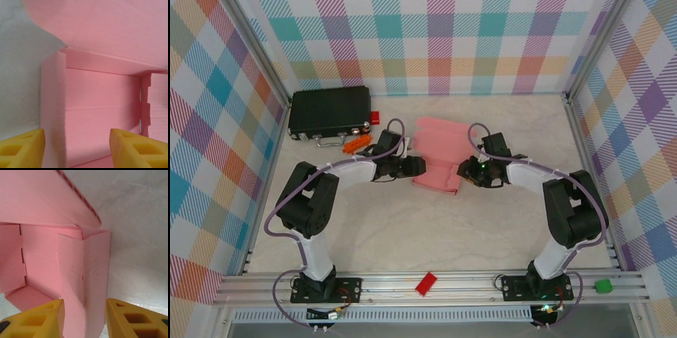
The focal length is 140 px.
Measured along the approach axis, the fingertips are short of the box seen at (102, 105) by 6.6 centimeters.
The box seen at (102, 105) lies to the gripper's right.
